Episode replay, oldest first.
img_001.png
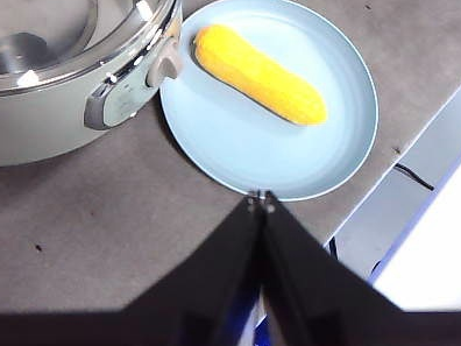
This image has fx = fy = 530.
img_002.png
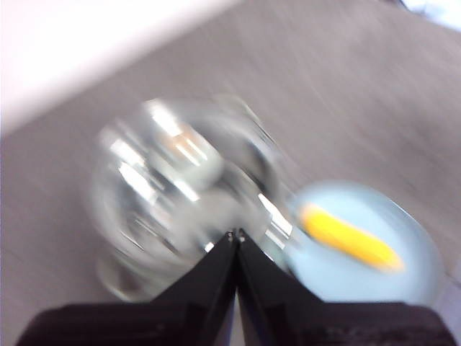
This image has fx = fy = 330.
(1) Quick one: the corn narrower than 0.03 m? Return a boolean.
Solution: false
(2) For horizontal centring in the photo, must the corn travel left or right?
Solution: left
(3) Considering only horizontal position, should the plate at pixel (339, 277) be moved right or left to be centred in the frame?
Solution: left
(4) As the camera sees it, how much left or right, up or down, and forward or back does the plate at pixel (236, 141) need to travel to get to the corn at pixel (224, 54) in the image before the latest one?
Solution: 0.011 m to the left, 0.075 m up, 0.005 m forward
